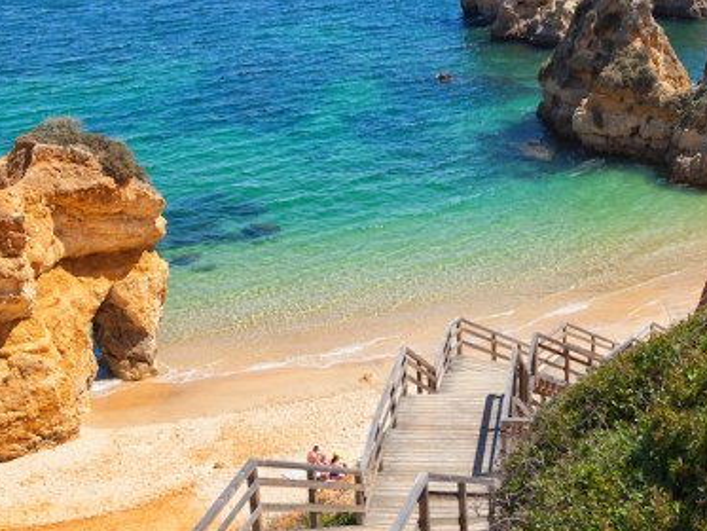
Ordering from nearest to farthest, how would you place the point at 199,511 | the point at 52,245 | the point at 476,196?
the point at 199,511, the point at 52,245, the point at 476,196

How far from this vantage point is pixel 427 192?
38.8 metres

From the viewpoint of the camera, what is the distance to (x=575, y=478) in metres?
8.45

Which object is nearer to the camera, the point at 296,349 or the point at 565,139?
the point at 296,349

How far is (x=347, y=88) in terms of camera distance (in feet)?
176

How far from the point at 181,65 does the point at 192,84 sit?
4.29 meters

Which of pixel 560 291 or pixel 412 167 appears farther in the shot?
pixel 412 167

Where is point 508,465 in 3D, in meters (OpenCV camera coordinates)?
(1.44, 1.85, 10.06)

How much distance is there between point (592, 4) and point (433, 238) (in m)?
13.4

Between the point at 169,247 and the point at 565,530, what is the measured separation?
27.4m

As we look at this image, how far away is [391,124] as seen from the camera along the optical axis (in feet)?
155

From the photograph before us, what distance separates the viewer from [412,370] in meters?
22.0

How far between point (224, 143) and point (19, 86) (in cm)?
1384

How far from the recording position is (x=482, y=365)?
1823cm

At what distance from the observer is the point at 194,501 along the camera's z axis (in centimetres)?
2012

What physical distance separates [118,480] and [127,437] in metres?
2.20

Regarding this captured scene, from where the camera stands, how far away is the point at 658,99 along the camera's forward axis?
38.9m

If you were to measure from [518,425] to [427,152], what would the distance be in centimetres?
2884

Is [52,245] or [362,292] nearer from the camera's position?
[52,245]

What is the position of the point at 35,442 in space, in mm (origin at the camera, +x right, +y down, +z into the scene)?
(-6214, 3509, 22897)

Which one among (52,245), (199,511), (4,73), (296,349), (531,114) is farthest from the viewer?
(4,73)

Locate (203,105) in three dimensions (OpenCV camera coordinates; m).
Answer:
(-6.52, -7.16, 50.33)

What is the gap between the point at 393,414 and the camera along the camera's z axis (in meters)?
16.5
